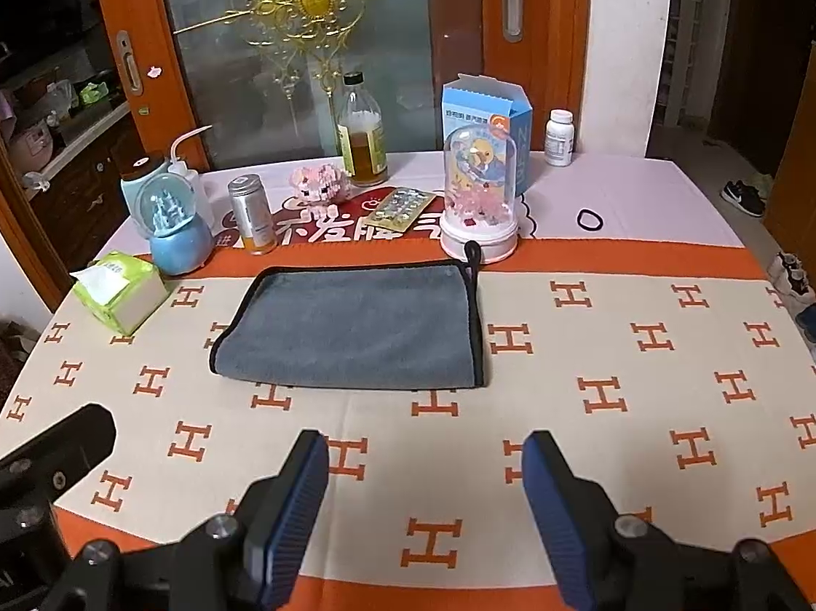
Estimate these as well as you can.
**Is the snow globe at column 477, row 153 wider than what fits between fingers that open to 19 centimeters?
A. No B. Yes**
A

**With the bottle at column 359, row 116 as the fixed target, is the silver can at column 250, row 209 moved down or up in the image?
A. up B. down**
A

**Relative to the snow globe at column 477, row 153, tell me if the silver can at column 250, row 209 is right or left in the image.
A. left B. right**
A

